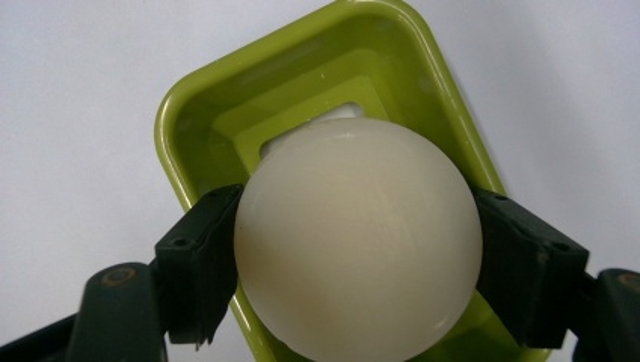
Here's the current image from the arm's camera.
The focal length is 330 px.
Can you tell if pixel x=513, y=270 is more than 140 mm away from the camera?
no

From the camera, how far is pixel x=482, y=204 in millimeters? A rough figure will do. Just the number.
81

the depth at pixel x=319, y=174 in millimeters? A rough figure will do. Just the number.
73

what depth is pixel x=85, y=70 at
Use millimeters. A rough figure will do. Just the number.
137

